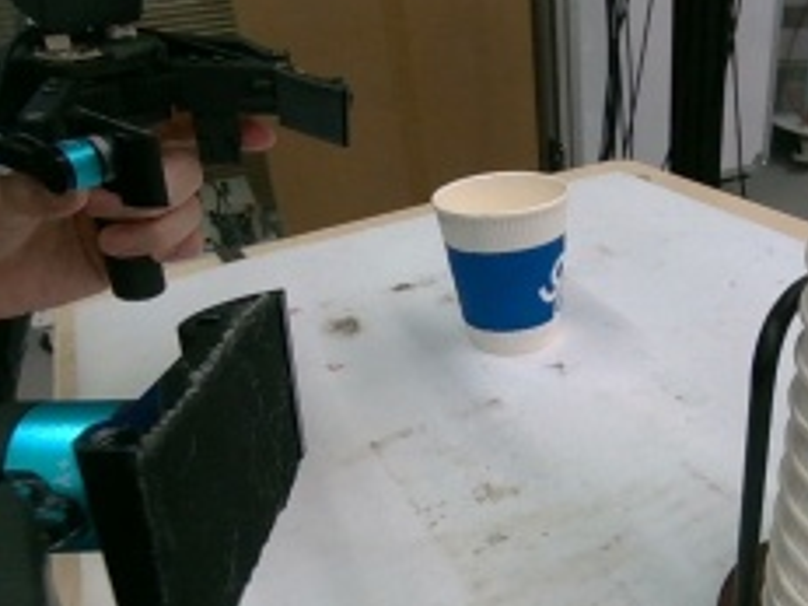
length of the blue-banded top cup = 0.114 meters.
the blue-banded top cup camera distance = 0.410 meters.
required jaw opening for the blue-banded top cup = 0.064 meters.
